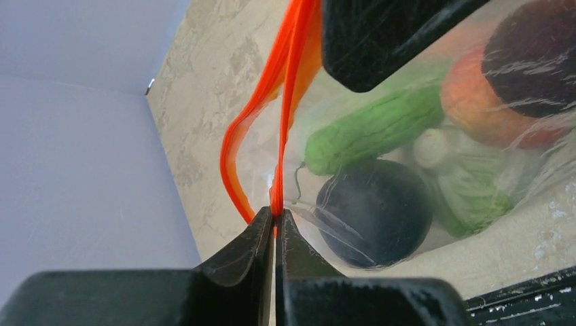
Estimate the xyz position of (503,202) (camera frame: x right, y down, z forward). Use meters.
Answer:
(0.192, 0.035, 0.263)

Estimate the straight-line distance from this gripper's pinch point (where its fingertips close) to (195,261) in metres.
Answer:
0.567

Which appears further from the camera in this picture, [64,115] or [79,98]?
[79,98]

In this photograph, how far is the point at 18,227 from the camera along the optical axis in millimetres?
495

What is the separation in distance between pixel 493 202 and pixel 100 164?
28.25 inches

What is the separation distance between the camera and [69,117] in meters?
0.661

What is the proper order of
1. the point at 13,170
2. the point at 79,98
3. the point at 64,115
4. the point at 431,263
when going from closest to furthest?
the point at 431,263
the point at 13,170
the point at 64,115
the point at 79,98

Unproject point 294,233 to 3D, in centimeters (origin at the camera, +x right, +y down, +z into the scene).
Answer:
(0.1, 2.5, 10.6)

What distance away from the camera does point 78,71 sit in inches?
27.15

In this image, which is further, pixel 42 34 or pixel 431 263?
pixel 42 34

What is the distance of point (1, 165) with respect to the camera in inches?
20.89

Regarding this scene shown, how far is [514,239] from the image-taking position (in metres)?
0.264

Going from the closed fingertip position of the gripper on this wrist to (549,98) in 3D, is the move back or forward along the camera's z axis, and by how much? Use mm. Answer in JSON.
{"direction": "forward", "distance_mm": 81}

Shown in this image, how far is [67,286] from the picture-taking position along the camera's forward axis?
3.1 cm

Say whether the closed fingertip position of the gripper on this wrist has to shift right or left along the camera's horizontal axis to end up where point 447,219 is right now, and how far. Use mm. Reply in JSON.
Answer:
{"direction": "right", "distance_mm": 159}

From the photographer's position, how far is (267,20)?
1.545 feet

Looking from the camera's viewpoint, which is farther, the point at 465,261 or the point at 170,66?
the point at 170,66

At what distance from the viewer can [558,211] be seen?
242 mm

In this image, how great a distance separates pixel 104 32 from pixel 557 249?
834 mm

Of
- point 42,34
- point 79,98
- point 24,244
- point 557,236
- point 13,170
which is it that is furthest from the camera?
point 79,98

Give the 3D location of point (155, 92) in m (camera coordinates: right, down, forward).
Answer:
(-0.360, -0.190, 0.768)

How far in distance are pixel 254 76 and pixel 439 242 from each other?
370 millimetres

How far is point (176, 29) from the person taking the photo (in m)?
0.706

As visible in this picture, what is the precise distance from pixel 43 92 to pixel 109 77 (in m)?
0.142

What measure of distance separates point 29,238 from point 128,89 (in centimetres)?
44.5

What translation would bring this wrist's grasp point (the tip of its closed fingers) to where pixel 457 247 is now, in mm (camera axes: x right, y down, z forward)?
(176, 60, 147)
